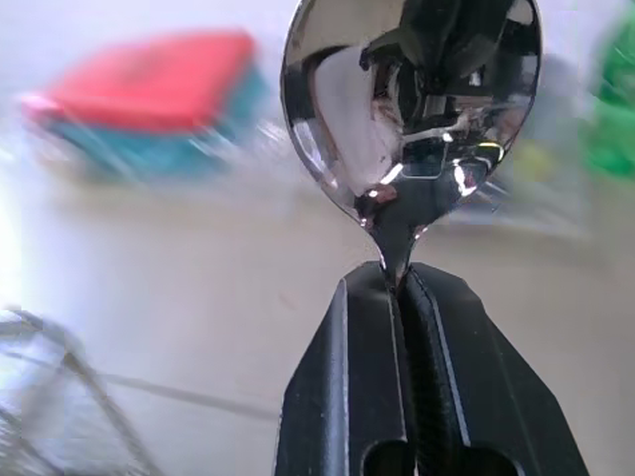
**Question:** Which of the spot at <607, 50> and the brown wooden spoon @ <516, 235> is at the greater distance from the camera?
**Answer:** no brown wooden spoon in this image

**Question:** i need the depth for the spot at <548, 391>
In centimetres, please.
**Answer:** 6.5

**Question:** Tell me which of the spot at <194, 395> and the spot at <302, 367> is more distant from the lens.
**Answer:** spot at <194, 395>

